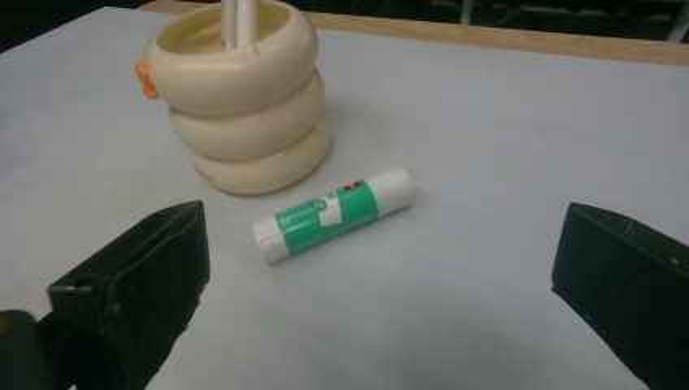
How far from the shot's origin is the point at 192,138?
0.691ft

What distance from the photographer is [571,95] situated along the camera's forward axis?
291 mm

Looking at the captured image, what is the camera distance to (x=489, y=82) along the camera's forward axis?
1.034 feet

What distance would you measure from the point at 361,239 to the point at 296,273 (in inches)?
1.70

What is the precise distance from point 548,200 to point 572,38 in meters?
0.287

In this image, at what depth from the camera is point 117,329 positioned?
5.7 cm

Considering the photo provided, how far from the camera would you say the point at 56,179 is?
278mm

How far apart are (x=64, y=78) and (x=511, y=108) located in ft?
1.552

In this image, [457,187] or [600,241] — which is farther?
[457,187]

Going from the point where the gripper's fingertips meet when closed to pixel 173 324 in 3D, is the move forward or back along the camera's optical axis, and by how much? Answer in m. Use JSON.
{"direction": "back", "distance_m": 0.042}

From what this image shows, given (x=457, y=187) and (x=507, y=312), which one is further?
(x=457, y=187)

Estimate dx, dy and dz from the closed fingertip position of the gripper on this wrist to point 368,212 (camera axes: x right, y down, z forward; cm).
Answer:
(0.6, 0.1, 9.4)

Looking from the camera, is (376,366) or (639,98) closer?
(376,366)

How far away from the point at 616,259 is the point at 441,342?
0.369ft

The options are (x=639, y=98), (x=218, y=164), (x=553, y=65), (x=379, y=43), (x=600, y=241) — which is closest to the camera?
(x=600, y=241)

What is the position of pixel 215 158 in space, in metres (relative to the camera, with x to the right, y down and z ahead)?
(-0.081, -0.024, 0.223)

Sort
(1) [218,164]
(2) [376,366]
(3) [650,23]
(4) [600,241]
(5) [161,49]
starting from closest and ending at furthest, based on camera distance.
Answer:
1. (4) [600,241]
2. (2) [376,366]
3. (5) [161,49]
4. (1) [218,164]
5. (3) [650,23]

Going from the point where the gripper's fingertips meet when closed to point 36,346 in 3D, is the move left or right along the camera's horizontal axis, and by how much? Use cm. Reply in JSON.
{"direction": "left", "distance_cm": 5.2}

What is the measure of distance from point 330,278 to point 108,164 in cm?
21.6

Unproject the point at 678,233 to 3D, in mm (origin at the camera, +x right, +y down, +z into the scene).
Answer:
(187, 21, 195)

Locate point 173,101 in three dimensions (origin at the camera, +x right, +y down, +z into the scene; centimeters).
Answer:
(-9.2, -5.1, 19.0)

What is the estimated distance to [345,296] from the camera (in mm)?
188

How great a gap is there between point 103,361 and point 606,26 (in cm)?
217.2

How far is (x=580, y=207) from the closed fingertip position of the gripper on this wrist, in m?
0.056

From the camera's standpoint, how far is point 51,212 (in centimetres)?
25.4

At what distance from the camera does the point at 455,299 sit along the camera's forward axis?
7.14 inches

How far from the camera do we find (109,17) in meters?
0.525
